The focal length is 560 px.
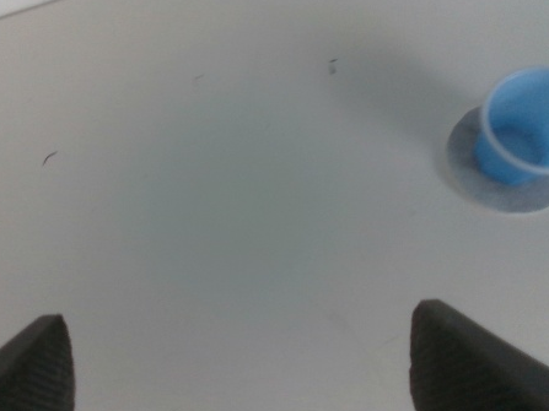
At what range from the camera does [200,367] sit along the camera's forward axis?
1.339ft

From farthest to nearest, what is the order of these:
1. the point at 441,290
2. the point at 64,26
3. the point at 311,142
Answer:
the point at 64,26 > the point at 311,142 > the point at 441,290

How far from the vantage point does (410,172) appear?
0.431m

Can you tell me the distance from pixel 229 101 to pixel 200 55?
0.049m

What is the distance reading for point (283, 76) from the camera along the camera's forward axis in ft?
1.500

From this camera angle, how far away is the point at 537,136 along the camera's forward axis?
0.417 metres

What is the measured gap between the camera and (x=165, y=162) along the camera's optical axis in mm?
449

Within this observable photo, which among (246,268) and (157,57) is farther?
(157,57)

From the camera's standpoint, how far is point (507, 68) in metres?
0.444

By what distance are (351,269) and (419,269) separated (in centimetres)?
4.8

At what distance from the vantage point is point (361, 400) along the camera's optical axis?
0.395 metres

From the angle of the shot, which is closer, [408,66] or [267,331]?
[267,331]

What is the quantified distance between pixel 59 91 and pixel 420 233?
0.321 m

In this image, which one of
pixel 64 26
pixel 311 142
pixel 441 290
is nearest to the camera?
pixel 441 290

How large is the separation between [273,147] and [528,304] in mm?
214

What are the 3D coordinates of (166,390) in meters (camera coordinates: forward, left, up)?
(0.406, 0.080, -0.137)

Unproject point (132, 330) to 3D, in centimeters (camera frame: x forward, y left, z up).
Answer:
(41.9, 10.9, -9.6)

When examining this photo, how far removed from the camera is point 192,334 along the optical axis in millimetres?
414

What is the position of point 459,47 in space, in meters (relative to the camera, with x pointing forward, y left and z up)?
(0.451, -0.144, 0.124)

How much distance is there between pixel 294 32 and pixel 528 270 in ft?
0.838

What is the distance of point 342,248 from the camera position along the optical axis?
16.59 inches

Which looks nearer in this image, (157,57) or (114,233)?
(114,233)

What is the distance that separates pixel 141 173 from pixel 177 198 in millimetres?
38
